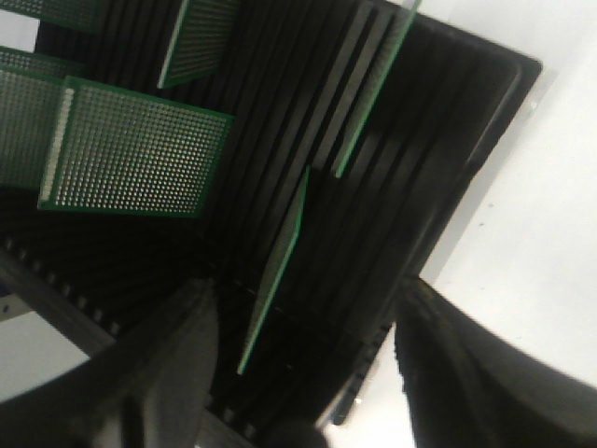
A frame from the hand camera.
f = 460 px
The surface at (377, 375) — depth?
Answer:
Around 240 mm.
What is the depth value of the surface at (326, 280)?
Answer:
Around 223 mm.
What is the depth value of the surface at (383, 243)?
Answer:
Around 208 mm.
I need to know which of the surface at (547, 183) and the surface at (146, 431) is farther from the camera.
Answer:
The surface at (547, 183).
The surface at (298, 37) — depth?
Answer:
Around 211 mm.
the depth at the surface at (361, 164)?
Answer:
Around 207 mm.
